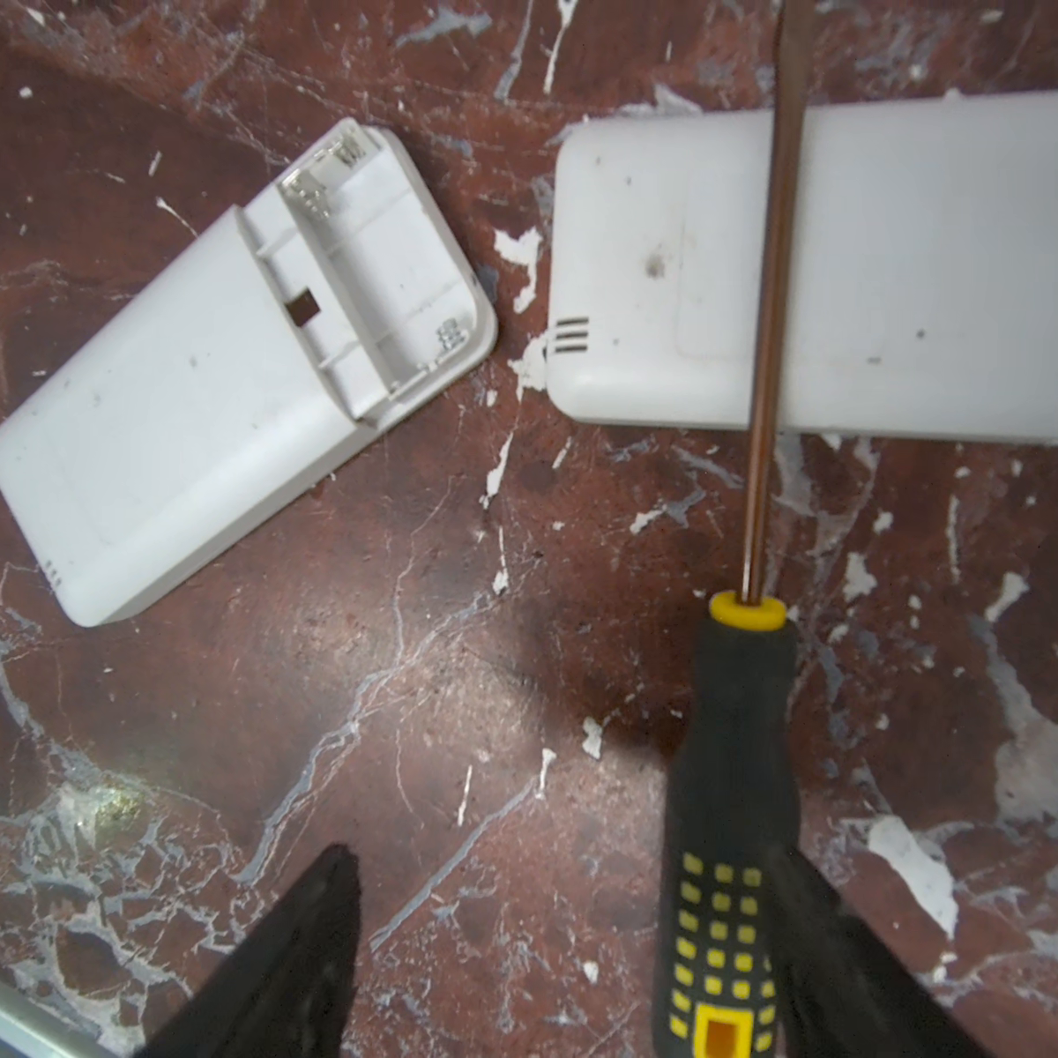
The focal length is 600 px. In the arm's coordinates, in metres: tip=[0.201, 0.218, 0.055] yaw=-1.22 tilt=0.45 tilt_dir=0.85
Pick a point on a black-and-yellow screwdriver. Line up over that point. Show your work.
Black-and-yellow screwdriver: pixel (731, 824)
Going straight down, the gripper lands at: (592, 744)
Error right in the picture ≈ 0.029 m
Error up in the picture ≈ 0.001 m
Picture right, in the arm's axes = (cos(yaw), sin(yaw)) = (cos(-1.22), sin(-1.22)) = (0.344, -0.939)
Picture up, in the arm's axes = (-sin(yaw), cos(yaw)) = (0.939, 0.344)
Move = error right · picture right + error up · picture up = 0.029 · (0.344, -0.939) + 0.001 · (0.939, 0.344) = (0.011, -0.027) m
Goal = tip + move = (0.201, 0.218) + (0.011, -0.027) = (0.212, 0.191) m
Distance to move = √(0.011² + (-0.027)²) = 0.029 m
Already lined up (within 0.02 m)? 0.029 ≥ 0.02, so no
